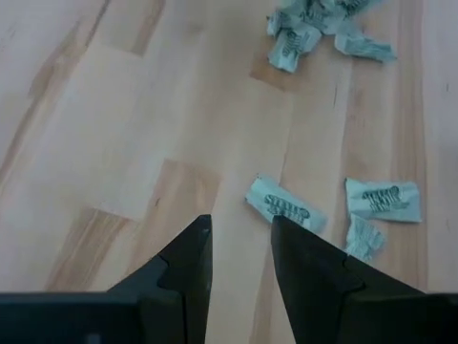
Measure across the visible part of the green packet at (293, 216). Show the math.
Physical size ≈ 5.8 cm
Endpoints: (251, 186), (317, 233)
Size in the image = sqrt((317 - 251)^2 + (233 - 186)^2) = 81 px
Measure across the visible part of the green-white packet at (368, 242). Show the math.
Physical size ≈ 2.7 cm
Endpoints: (348, 232), (381, 248)
Size in the image = sqrt((381 - 348)^2 + (248 - 232)^2) = 37 px
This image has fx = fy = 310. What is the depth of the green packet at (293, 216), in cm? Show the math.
Distance from the camera = focal length * physical size / size in the image = 310 * 5.8 / 81 = 22.2 cm
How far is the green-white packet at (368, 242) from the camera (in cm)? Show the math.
Distance from the camera = focal length * physical size / size in the image = 310 * 2.7 / 37 = 22.6 cm
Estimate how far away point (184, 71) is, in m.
0.250
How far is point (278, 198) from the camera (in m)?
0.223
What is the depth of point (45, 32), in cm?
24.2
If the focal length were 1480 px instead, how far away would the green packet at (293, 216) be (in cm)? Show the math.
Distance from the camera = focal length * physical size / size in the image = 1480 * 5.8 / 81 = 106.0 cm
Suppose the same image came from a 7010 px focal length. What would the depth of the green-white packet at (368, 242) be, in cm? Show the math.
Distance from the camera = focal length * physical size / size in the image = 7010 * 2.7 / 37 = 511.5 cm
